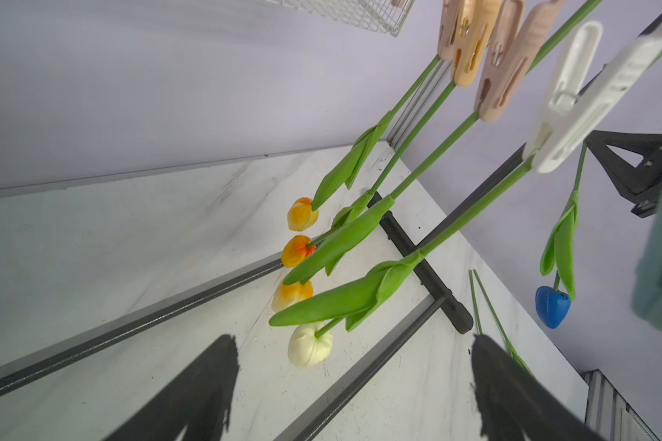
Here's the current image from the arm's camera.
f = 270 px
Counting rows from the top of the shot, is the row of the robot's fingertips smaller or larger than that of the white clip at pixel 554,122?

The row number is larger for the robot's fingertips.

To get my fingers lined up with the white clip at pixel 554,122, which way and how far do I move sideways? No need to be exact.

It's 0.09m right.

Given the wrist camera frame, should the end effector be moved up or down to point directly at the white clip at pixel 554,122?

Looks like up.

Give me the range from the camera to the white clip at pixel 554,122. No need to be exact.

The camera is 0.13m from the white clip at pixel 554,122.

